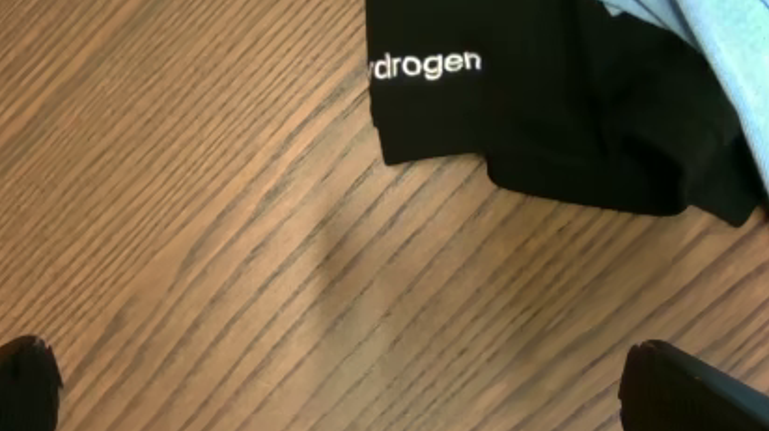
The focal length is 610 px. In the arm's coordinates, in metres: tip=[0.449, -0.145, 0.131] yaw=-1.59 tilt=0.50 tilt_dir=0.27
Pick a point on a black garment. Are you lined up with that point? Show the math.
Black garment: at (581, 97)
Spot straight below the gripper: (395, 259)
Gap right in the picture: about 0.065 m
Gap up in the picture: about 0.059 m
Picture right, in the arm's axes = (cos(yaw), sin(yaw)) = (cos(-1.59), sin(-1.59)) = (-0.019, -1.000)
Picture up, in the arm's axes = (-sin(yaw), cos(yaw)) = (1.000, -0.019)
Move = gap right * picture right + gap up * picture up = 0.065 * (-0.019, -1.000) + 0.059 * (1.000, -0.019) = (0.058, -0.066) m
New position = tip + move = (0.449, -0.145) + (0.058, -0.066) = (0.507, -0.211) m
Distance to move = sqrt(0.058^2 + (-0.066)^2) = 0.088 m
Lined up (within 0.02 m)? 0.088 >= 0.02, so no
